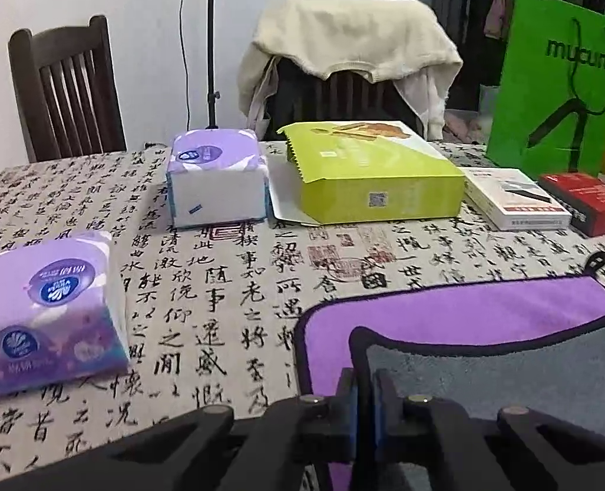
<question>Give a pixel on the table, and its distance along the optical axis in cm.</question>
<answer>(x=228, y=289), 35.7 cm</answer>
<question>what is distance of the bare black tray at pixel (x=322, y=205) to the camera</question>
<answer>I don't see any bare black tray in this image.</answer>
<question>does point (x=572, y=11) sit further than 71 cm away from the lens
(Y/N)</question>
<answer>N</answer>
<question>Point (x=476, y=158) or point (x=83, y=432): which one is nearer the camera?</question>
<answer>Point (x=83, y=432) is in front.</answer>
